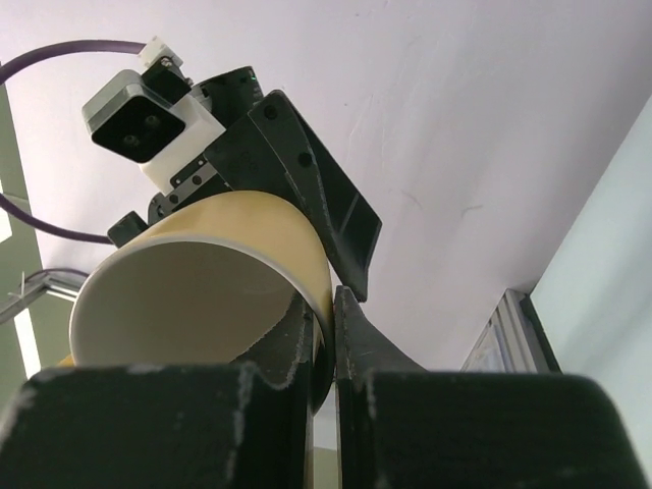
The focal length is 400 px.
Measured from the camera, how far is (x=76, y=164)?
2.385ft

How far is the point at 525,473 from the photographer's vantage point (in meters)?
0.030

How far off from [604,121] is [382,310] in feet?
1.512

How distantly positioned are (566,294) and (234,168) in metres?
0.466

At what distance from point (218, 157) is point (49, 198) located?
2.391 feet

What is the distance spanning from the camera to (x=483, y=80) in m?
0.540

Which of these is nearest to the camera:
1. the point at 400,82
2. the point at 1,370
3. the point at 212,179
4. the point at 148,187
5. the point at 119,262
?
the point at 119,262

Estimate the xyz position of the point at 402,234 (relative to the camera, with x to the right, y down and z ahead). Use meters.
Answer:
(0.123, -0.021, 0.679)

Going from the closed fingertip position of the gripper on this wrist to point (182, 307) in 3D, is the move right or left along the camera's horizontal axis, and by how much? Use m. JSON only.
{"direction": "left", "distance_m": 0.061}

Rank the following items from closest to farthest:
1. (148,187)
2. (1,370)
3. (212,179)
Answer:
(212,179) → (148,187) → (1,370)

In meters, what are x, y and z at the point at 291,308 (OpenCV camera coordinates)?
(-0.011, 0.017, 0.114)

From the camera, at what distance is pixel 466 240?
2.176 feet

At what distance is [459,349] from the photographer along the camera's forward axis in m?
0.779

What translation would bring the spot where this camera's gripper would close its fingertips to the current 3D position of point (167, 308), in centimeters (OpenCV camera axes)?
(-6.4, 0.8, 1.0)

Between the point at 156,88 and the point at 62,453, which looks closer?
the point at 62,453

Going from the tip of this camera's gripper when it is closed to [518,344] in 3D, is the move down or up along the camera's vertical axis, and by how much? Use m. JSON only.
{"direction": "down", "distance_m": 0.131}

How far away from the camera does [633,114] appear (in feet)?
1.711

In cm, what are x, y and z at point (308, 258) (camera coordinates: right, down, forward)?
(-0.8, 0.4, 13.7)

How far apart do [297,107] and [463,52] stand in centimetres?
24.4

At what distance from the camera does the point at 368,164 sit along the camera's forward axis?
0.629 metres

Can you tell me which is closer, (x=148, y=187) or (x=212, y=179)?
(x=212, y=179)

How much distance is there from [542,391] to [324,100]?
1.987 ft

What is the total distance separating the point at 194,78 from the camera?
0.611 meters

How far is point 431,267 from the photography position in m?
0.700

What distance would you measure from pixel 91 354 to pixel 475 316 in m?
0.701

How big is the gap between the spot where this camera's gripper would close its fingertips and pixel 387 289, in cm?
60.4

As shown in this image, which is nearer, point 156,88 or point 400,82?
point 156,88
